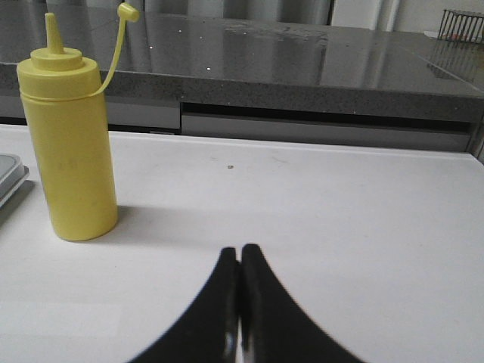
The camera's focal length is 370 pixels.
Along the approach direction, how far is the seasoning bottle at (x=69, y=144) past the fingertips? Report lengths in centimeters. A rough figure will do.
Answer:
Still 20 cm.
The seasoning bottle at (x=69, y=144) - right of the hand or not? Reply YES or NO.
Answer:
NO
